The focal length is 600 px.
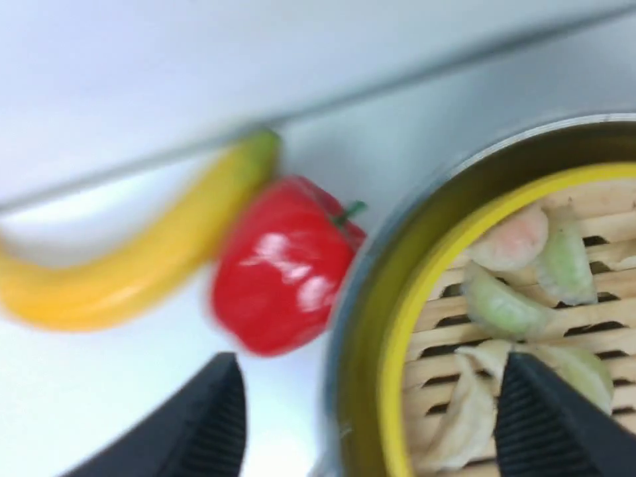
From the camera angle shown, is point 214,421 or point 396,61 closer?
point 214,421

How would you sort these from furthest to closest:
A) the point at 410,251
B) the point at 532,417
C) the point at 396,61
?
the point at 396,61 → the point at 410,251 → the point at 532,417

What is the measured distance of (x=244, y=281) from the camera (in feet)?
0.919

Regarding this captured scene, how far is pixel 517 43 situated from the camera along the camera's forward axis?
0.329 metres

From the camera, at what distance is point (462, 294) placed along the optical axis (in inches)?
10.95

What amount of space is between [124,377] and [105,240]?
3.03 inches

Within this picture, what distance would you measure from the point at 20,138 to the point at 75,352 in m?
0.119

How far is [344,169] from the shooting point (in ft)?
1.094

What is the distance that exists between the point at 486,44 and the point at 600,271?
13.8cm

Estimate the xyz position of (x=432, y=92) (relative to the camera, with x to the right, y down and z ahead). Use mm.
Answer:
(63, -81, 330)

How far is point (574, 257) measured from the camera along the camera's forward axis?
0.271 meters

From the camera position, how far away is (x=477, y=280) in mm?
275

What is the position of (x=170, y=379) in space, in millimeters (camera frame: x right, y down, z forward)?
(-81, 78, 336)

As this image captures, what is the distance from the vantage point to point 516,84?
12.89 inches

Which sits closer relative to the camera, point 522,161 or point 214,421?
point 214,421

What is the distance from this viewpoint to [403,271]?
27.0 centimetres

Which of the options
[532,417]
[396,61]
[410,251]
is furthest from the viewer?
[396,61]

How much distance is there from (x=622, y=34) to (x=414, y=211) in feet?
0.561

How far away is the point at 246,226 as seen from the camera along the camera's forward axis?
282mm

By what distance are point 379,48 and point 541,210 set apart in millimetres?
118

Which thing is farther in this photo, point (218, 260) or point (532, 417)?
point (218, 260)

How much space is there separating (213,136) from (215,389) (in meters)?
0.249

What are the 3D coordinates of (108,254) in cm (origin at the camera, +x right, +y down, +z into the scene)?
(-10.8, 0.9, 32.0)
